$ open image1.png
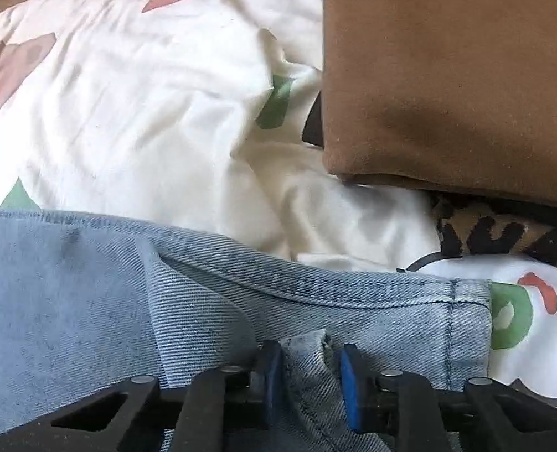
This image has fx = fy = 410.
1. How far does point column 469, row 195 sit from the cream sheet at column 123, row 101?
22.6 centimetres.
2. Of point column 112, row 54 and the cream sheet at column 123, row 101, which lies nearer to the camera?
The cream sheet at column 123, row 101.
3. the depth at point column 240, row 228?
17.8 centimetres.
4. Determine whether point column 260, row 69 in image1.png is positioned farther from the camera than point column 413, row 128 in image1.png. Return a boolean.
True
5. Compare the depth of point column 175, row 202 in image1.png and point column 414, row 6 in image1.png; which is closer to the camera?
Point column 414, row 6 in image1.png.
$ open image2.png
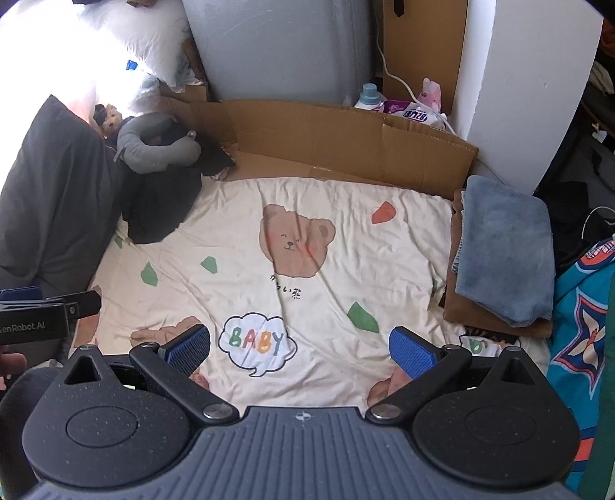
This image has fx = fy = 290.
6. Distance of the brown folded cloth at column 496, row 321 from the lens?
48.4 centimetres.
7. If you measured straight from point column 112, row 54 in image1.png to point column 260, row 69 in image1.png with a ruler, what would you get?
16.2 centimetres.
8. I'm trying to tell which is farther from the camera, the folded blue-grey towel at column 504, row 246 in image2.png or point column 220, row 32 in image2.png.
Point column 220, row 32 in image2.png.
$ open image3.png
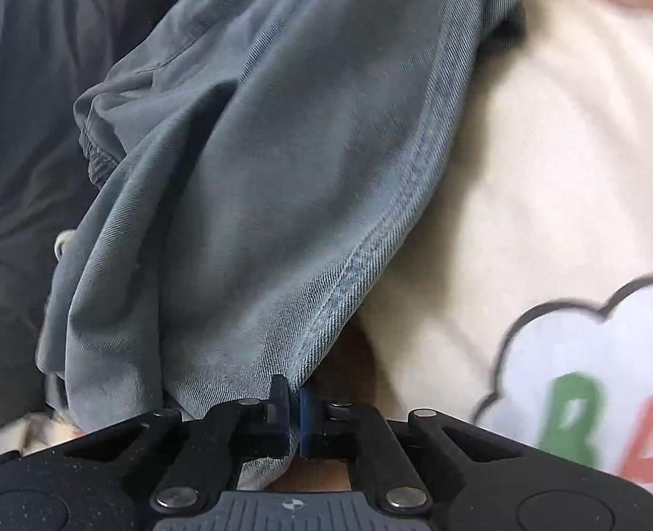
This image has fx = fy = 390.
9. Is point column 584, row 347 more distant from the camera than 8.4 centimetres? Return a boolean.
True
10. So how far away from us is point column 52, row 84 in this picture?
39.2 centimetres.
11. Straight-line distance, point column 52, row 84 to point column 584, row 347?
60.8 centimetres.
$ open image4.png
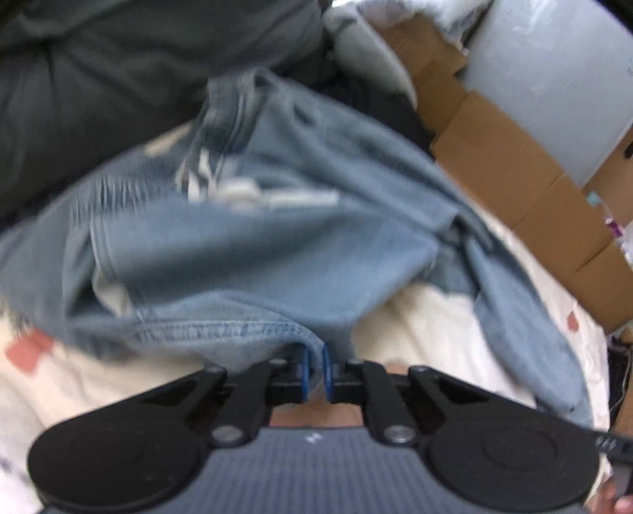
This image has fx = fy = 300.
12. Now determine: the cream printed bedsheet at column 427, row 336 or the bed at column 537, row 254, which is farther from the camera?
The bed.
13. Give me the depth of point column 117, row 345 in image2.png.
62.8 centimetres.
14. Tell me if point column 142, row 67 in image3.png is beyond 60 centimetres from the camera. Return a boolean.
False
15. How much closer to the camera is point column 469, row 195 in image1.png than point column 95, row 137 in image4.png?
5.5 centimetres.
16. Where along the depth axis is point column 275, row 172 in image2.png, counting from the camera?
87.4 centimetres.
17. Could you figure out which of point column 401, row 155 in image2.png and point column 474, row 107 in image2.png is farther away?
Point column 401, row 155 in image2.png.
